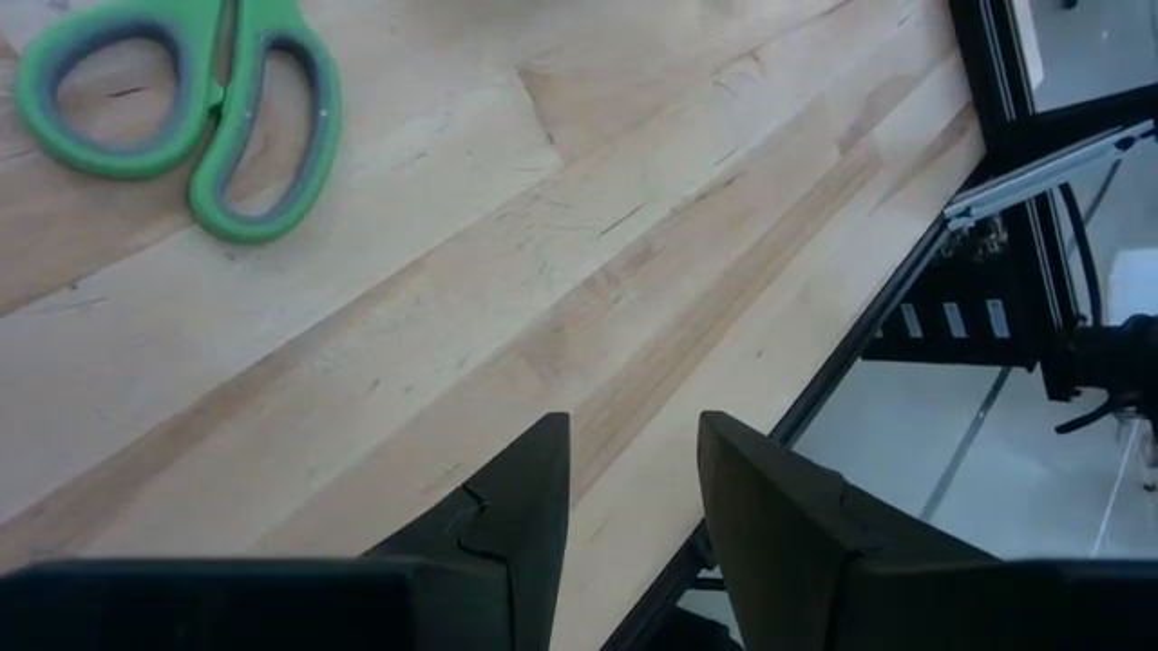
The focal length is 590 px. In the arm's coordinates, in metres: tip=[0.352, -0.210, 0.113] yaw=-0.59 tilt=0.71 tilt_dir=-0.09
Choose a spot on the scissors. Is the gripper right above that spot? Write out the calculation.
Scissors: at (190, 100)
Going straight down, the gripper lands at: (403, 377)
Gap right in the image ≈ -0.063 m
Gap up in the image ≈ 0.084 m
Image right, in the arm's axes = (cos(yaw), sin(yaw)) = (cos(-0.59), sin(-0.59)) = (0.831, -0.556)
Image up, in the arm's axes = (-sin(yaw), cos(yaw)) = (0.556, 0.831)
Move = gap right * image right + gap up * image up = -0.063 * (0.831, -0.556) + 0.084 * (0.556, 0.831) = (-0.006, 0.105) m
Goal = tip + move = (0.352, -0.210) + (-0.006, 0.105) = (0.346, -0.105) m
Length of the move = sqrt((-0.006)^2 + 0.105^2) = 0.105 m
Lined up (within 0.02 m)? 0.105 >= 0.02, so no
